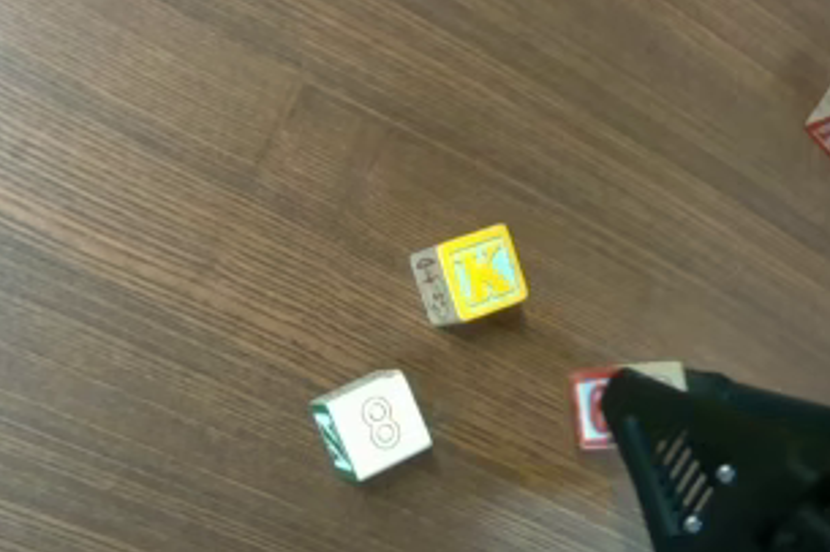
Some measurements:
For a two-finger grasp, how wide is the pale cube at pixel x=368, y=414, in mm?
33 millimeters
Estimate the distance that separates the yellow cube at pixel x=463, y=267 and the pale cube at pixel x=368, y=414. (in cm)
6.4 centimeters
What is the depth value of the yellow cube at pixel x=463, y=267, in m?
0.321 meters
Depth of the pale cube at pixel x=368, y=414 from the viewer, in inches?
12.1 inches
